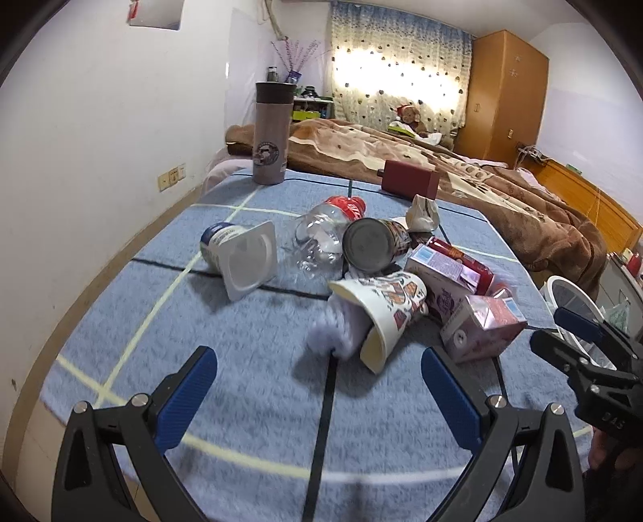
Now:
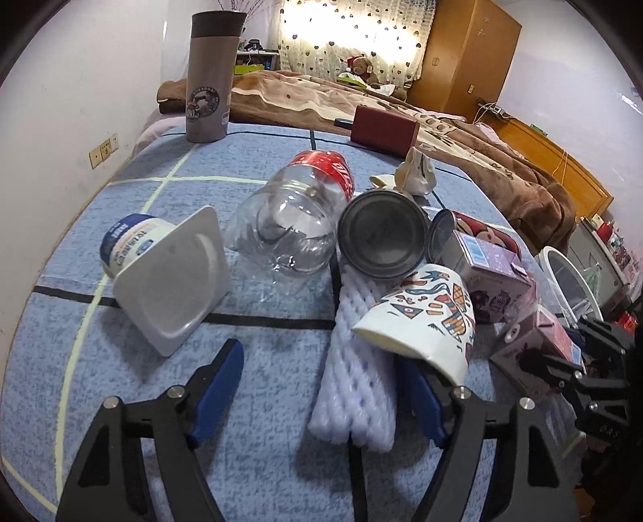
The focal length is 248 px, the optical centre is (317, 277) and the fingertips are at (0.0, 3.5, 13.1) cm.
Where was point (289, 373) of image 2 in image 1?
[303, 319]
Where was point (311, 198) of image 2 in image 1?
[329, 224]
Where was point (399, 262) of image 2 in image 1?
[377, 262]
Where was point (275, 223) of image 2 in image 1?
[306, 233]
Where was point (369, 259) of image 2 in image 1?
[360, 259]
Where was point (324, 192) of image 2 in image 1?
[338, 221]
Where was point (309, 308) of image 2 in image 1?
[322, 289]
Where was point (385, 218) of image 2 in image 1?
[370, 235]
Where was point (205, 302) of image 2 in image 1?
[261, 276]
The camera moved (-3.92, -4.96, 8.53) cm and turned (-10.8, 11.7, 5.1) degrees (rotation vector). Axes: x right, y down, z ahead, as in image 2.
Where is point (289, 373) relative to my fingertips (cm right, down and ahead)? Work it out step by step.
In image 1: (303, 319)
Lens distortion: small
Without the rotation = (303, 319) rotated by (10.8, -11.7, -5.1) degrees = (253, 276)
Shift in y = 276 - 373 = -97 px
Pixels from centre = 276 - 277 = -1 px
Depth = (focal length * move down - pixels from centre * move ahead) / shift = (248 * (-4.96) - (-1) * 8.53) / (-97) = (-1230.08 - (-8.53)) / (-97) = -1221.55 / (-97) = 12.6 cm
Right of the camera: about -1.5 cm
Down from the camera: about 5.1 cm
Offset = (right, down, depth) - fingertips = (-1.5, 5.1, 12.6) - (0.0, 3.5, 13.1) = (-1.5, 1.6, -0.5) cm
Is that point where the fingertips would close? maybe
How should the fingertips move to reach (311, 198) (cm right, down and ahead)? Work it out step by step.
In image 1: (329, 224)
Lens distortion: small
Without the rotation = (329, 224) rotated by (10.8, -11.7, -5.1) degrees = (270, 173)
Shift in x = 270 - 311 = -41 px
Pixels from centre = 270 - 317 = -47 px
Depth = (focal length * move right - pixels from centre * move ahead) / shift = (248 * (-3.92) - (-47) * 8.53) / (-41) = (-972.16 - (-400.91)) / (-41) = -571.25 / (-41) = 13.9 cm
Right of the camera: about -0.4 cm
Down from the camera: about -4.6 cm
Offset = (right, down, depth) - fingertips = (-0.4, -4.6, 13.9) - (0.0, 3.5, 13.1) = (-0.4, -8.1, 0.8) cm
Is that point where the fingertips would close? no
